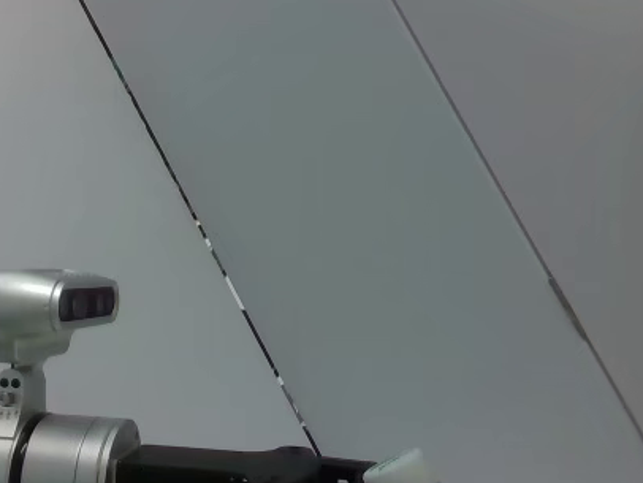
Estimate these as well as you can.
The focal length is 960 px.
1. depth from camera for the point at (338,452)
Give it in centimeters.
95.8 centimetres
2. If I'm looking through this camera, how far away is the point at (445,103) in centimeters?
67.9 centimetres
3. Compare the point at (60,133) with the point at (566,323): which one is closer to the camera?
the point at (566,323)
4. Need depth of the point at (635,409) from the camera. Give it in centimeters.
65.0 centimetres
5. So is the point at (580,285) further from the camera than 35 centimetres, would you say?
yes
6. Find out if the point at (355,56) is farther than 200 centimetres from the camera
no
